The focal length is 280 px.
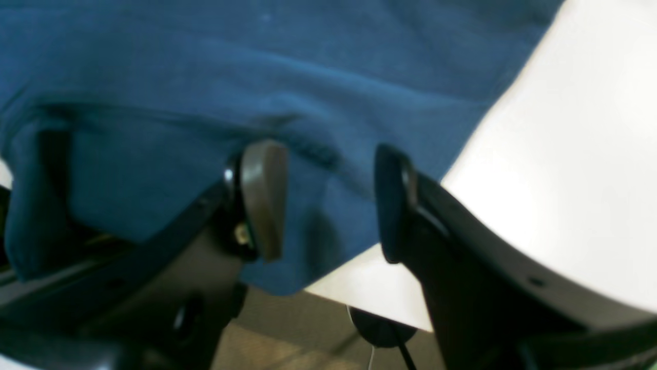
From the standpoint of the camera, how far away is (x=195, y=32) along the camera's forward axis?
0.507 feet

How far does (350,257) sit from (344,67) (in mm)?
104

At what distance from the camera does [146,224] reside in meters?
0.137

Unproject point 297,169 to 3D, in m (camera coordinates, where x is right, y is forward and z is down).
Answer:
(-0.016, 0.143, -0.008)

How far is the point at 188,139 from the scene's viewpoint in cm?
13.9

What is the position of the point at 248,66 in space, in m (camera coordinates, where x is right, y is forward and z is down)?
(-0.044, 0.154, -0.065)

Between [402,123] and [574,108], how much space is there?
0.097m

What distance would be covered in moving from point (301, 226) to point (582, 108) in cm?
17.0

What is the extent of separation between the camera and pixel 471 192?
0.155 meters

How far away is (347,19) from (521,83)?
10.3 cm

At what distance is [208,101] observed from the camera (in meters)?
0.146

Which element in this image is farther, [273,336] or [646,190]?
[273,336]

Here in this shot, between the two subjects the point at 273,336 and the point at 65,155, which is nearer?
the point at 65,155

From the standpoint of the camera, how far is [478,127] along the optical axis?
15.5cm

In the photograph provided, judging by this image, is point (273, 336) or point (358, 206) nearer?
point (358, 206)

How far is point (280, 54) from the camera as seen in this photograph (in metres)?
0.156

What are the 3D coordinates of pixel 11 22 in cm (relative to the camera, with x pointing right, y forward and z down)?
(-17.5, 15.0, -8.9)

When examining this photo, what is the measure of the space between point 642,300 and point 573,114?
11.7 centimetres

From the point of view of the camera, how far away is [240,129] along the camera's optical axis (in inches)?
5.41

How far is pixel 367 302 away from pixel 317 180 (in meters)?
0.073

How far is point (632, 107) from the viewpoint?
0.156m
